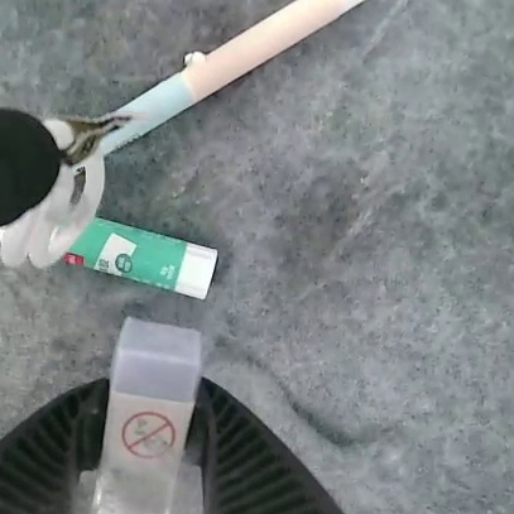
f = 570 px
the green glue stick or the black pom-pom nearer to camera

The closer one is the black pom-pom.

Length of the green glue stick?

It's 5.2 cm long.

